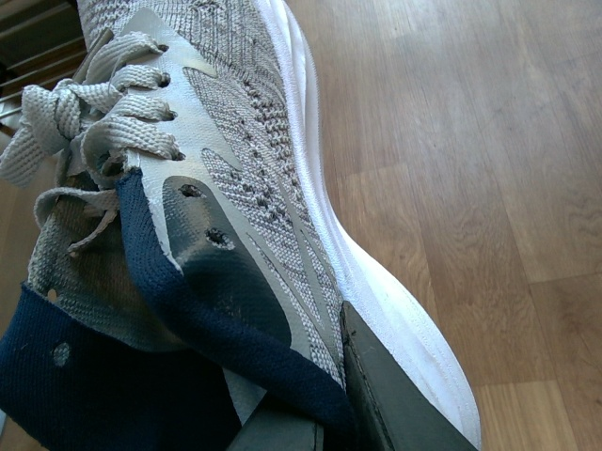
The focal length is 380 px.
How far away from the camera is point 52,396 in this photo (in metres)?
0.09

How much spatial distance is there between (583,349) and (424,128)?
0.36 meters

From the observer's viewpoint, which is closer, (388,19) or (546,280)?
(546,280)

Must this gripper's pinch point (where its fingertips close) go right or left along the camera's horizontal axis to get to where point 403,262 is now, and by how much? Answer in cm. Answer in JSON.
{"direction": "right", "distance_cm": 13.5}

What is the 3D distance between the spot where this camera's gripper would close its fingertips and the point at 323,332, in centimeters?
2.3

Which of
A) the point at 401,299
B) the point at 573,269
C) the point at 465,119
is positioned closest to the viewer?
the point at 401,299

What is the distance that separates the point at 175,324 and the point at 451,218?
0.52m

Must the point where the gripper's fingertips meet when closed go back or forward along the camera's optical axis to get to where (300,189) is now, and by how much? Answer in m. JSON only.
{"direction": "forward", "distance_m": 0.025}

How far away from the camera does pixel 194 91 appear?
9.9cm

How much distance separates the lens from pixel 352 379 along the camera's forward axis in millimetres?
73

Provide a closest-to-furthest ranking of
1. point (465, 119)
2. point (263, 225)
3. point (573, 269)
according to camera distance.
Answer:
point (263, 225) < point (573, 269) < point (465, 119)

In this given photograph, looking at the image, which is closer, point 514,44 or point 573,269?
point 573,269

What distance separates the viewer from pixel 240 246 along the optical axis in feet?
0.24

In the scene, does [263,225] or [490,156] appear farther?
[490,156]

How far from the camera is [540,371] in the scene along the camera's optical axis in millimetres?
441

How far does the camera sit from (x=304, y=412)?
6.1 cm

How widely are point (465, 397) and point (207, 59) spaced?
136mm

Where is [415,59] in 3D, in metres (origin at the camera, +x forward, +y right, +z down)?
(0.627, 0.192, -0.288)

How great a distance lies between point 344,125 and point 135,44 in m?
0.54

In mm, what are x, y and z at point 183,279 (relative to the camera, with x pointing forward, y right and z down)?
(61, -19, 8)

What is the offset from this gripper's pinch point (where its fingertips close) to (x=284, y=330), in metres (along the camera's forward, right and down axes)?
(-0.030, -0.011, -0.004)

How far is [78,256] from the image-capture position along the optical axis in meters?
0.09

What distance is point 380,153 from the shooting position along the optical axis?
0.59 metres

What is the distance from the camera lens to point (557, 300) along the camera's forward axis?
1.499 feet

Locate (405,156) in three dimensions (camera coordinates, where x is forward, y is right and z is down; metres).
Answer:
(0.575, 0.161, -0.113)

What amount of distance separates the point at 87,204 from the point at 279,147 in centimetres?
5.7
